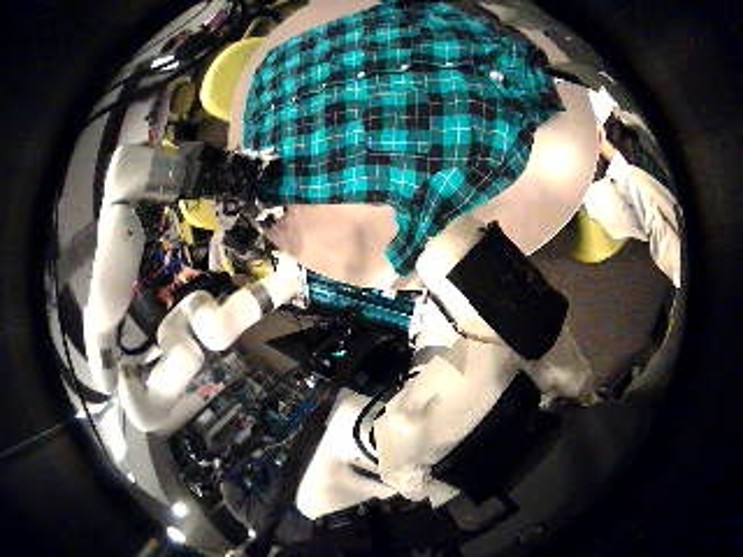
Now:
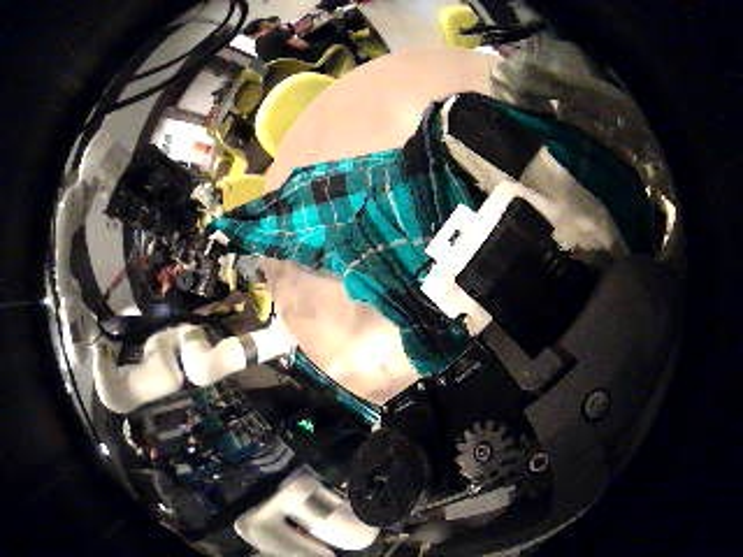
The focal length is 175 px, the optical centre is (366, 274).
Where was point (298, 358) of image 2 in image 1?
[313, 292]
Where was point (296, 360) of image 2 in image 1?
[312, 296]
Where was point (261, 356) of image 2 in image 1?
[275, 300]
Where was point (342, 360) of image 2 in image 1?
[356, 257]
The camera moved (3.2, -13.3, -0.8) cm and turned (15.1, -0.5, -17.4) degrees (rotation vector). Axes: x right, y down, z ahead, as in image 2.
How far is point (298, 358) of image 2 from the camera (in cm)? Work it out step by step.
In image 1: (313, 292)
Lens distortion: too large to triangulate
Depth ~ 51.9 cm
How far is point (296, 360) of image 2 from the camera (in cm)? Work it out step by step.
In image 1: (312, 296)
Lens distortion: too large to triangulate
Depth ~ 52.5 cm
